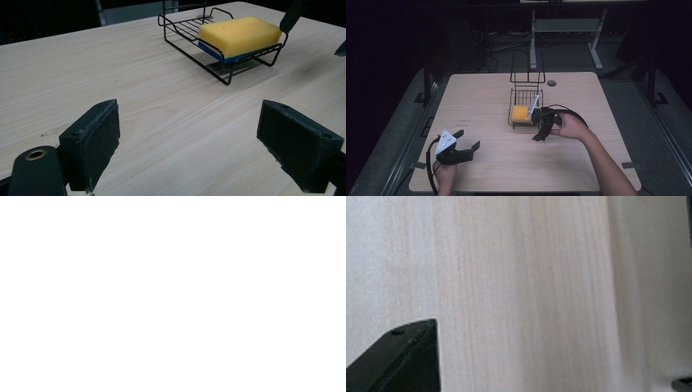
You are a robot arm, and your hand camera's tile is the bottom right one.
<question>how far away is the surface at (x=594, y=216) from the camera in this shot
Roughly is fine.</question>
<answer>approx. 17 centimetres</answer>
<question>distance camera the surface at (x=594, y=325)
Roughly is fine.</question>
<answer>approx. 16 centimetres</answer>
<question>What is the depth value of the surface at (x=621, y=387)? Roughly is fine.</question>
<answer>approx. 16 centimetres</answer>
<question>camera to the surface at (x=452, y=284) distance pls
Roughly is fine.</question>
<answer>approx. 17 centimetres</answer>
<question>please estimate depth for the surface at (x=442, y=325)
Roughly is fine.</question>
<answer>approx. 17 centimetres</answer>
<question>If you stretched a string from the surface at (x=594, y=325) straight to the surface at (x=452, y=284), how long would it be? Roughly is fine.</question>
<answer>approx. 6 centimetres</answer>
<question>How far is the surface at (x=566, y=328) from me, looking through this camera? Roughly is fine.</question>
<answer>approx. 16 centimetres</answer>
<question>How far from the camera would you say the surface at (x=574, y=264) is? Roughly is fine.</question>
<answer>approx. 17 centimetres</answer>
